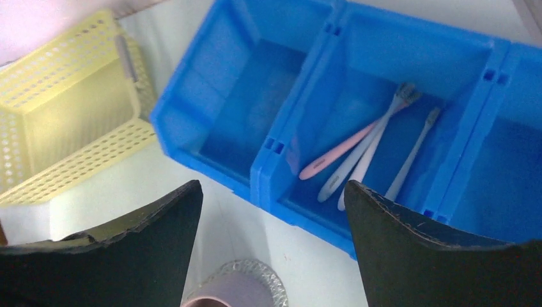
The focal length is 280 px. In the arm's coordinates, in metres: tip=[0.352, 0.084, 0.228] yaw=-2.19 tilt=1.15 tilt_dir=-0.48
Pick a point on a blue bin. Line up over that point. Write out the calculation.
Blue bin: pixel (238, 81)
Spot straight below the gripper: (321, 207)
Error right in the picture ≈ -0.115 m
Error up in the picture ≈ 0.188 m
Picture right, in the arm's axes = (cos(yaw), sin(yaw)) = (cos(-2.19), sin(-2.19)) = (-0.580, -0.814)
Picture up, in the arm's axes = (-sin(yaw), cos(yaw)) = (0.814, -0.580)
Move = error right × picture right + error up × picture up = -0.115 × (-0.580, -0.814) + 0.188 × (0.814, -0.580) = (0.220, -0.015) m
Target = tip + move = (0.352, 0.084) + (0.220, -0.015) = (0.572, 0.069) m
Length of the move = √(0.220² + (-0.015)²) = 0.221 m
Lined up to begin with (within 0.02 m)? 0.221 ≥ 0.02, so no
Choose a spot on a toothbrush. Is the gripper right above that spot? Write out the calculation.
Toothbrush: pixel (405, 95)
Spot straight below the gripper: (321, 207)
Error right in the picture ≈ 0.111 m
Error up in the picture ≈ 0.134 m
Picture right, in the arm's axes = (cos(yaw), sin(yaw)) = (cos(-2.19), sin(-2.19)) = (-0.580, -0.814)
Picture up, in the arm's axes = (-sin(yaw), cos(yaw)) = (0.814, -0.580)
Move = error right × picture right + error up × picture up = 0.111 × (-0.580, -0.814) + 0.134 × (0.814, -0.580) = (0.045, -0.168) m
Target = tip + move = (0.352, 0.084) + (0.045, -0.168) = (0.397, -0.084) m
Length of the move = √(0.045² + (-0.168)²) = 0.174 m
Lined up (within 0.02 m)? 0.174 ≥ 0.02, so no
